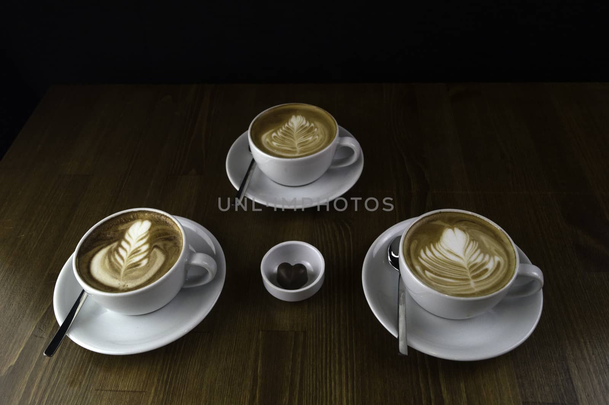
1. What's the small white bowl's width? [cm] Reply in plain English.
My estimate is 6.0 cm.
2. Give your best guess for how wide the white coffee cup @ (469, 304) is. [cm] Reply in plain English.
8.7 cm
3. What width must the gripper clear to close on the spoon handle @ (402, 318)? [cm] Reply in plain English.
Around 0.7 cm across.
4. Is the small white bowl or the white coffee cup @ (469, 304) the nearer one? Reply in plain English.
The white coffee cup, by the look of it.
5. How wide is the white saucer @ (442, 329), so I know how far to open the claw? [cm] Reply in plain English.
Maybe 14.5 cm.
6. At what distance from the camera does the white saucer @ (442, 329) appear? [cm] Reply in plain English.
Approximately 56.9 cm.
